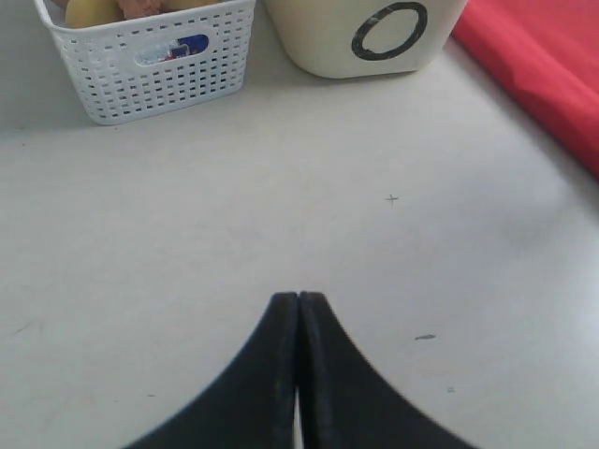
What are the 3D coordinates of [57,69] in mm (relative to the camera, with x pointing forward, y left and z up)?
(374, 193, 108)

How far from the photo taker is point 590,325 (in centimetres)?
30.9

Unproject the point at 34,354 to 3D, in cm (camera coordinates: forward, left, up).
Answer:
(25.2, 14.3, -8.1)

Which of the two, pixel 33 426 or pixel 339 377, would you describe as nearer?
pixel 339 377

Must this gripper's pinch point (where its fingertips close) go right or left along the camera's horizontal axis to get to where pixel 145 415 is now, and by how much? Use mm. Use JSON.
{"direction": "left", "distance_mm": 81}

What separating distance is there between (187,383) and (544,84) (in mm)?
375

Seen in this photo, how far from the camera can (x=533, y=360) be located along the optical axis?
28.9 cm

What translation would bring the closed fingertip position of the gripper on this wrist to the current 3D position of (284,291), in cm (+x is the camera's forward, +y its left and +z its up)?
(17.4, 1.0, -2.4)

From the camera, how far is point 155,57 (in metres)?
0.319

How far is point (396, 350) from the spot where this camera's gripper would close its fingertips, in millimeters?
180

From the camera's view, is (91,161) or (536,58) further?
(536,58)

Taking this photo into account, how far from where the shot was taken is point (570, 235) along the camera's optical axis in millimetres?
349

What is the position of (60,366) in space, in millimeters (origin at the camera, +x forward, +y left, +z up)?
(251, 128, -87)

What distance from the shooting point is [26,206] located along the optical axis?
11.85 inches

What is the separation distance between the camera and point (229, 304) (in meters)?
0.283

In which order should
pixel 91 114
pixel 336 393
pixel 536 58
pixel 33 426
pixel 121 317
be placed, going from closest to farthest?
pixel 336 393 → pixel 33 426 → pixel 121 317 → pixel 91 114 → pixel 536 58

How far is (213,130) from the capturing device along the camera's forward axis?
0.361 meters

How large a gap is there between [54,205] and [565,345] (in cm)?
34.2

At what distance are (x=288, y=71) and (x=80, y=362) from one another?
0.281 metres

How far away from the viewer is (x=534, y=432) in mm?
265

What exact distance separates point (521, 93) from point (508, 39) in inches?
2.53

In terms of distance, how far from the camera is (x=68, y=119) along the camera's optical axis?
34.6 centimetres

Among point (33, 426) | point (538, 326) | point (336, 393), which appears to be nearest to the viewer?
point (336, 393)

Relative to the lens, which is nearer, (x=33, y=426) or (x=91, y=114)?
(x=33, y=426)

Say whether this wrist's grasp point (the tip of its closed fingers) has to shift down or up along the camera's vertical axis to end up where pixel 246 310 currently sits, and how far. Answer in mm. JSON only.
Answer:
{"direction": "down", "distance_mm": 33}

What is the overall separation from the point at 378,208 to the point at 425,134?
0.306ft

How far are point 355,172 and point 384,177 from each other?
23 mm
